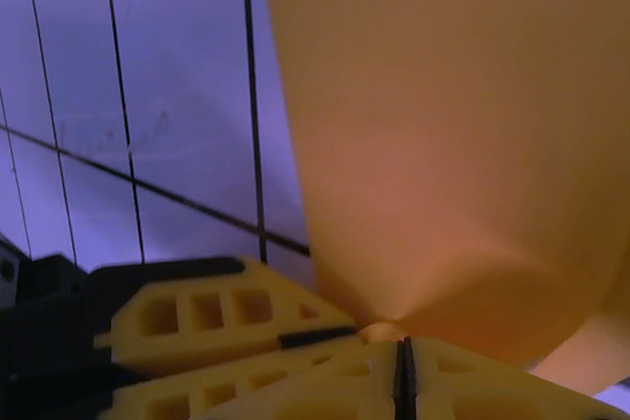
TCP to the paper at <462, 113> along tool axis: 4.4 cm
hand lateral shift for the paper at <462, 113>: 1.3 cm right
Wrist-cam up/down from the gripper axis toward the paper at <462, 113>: Up
